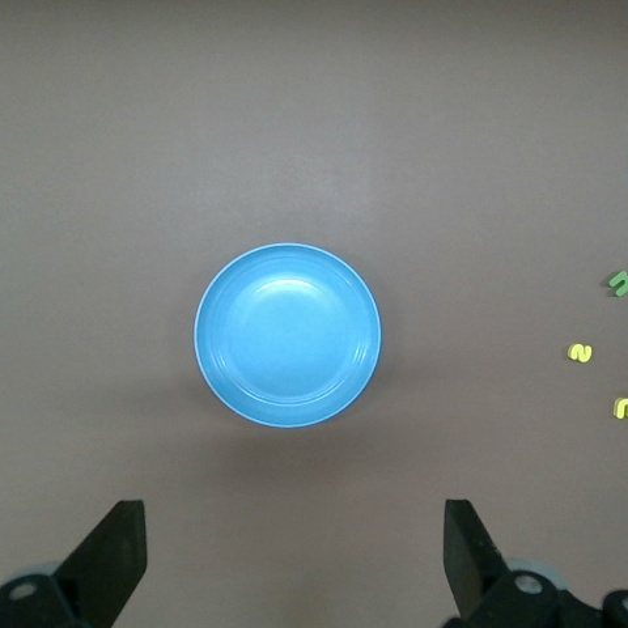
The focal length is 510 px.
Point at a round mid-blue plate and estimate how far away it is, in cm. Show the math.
Position in the image: (288, 317)
Edges: (195, 335), (380, 335)
Apparent size = 380 − 195 = 185 px
Physical size ≈ 19.6 cm
Depth = focal length × physical size / apparent size = 510 × 19.6 / 185 = 54.0 cm
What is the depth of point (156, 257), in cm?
54.3
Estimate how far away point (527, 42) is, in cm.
55.1
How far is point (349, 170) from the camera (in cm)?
55.0
